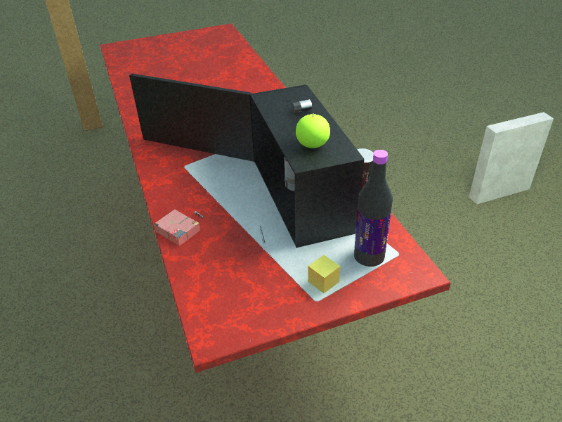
Q: 180 centimeters — is the point at [167, 227] closer than that to the camera? (Y/N)
A: Y
Q: Could you figure out which of the point at [131, 181] and the box at pixel [177, 227] is farther away? Reply in plain English.
A: The point at [131, 181] lies farther out.
Q: Q: distance between the bottle at pixel [374, 214] and the box at pixel [177, 227]? No need to be exact. Reply in plain English.
A: Around 51 centimeters.
